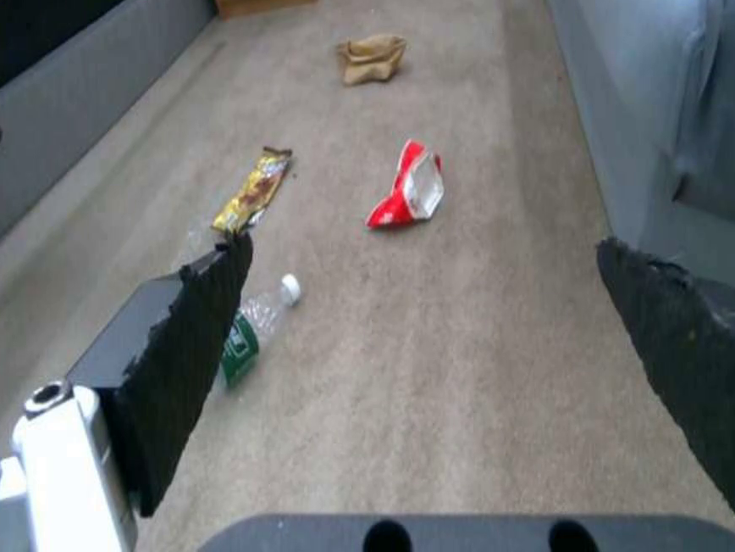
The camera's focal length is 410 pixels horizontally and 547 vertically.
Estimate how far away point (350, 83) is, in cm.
107.1
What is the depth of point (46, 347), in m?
0.686
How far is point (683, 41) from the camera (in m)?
0.347
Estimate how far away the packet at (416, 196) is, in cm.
67.8
